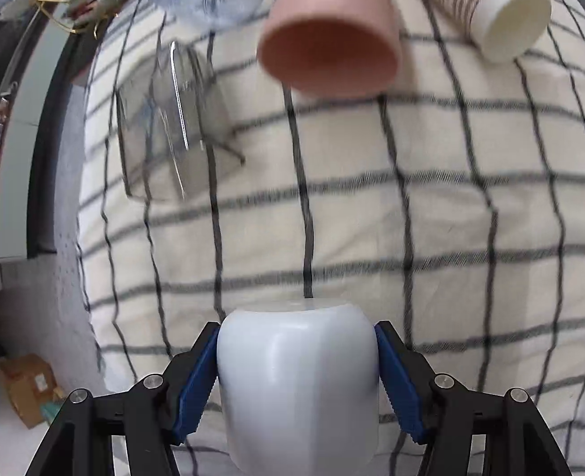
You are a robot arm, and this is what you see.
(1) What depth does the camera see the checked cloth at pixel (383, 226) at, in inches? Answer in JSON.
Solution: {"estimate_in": 5.8}
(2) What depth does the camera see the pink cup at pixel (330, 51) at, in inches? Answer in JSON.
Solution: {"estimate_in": 4.8}
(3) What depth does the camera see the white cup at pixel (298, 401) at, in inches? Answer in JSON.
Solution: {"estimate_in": 3.1}
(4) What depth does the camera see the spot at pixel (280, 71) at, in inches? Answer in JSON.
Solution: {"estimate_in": 5.2}
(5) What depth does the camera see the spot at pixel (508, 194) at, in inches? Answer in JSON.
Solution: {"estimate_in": 5.0}
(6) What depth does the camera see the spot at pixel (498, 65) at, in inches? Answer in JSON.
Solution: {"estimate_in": 4.8}
